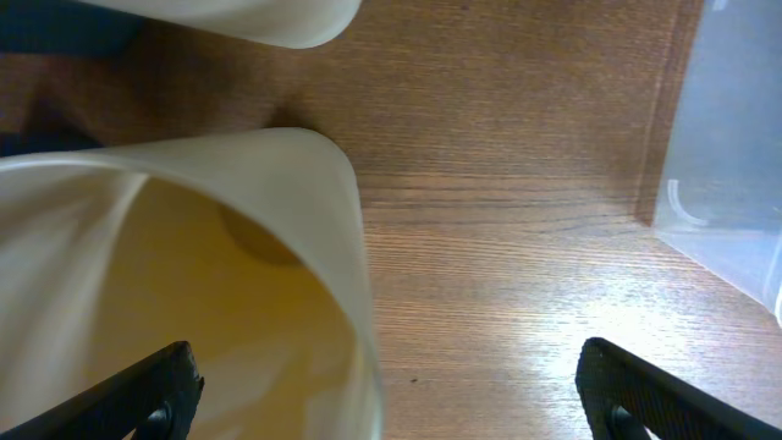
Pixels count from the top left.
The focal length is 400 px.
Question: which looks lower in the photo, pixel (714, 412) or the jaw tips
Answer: Pixel (714, 412).

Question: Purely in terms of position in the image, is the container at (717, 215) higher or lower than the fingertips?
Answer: Higher.

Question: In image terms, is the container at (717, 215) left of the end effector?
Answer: No.

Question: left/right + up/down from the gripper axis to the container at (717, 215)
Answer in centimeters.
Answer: Right: 20 cm, down: 3 cm.

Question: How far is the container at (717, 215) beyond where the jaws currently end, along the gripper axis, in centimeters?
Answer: About 15 cm.

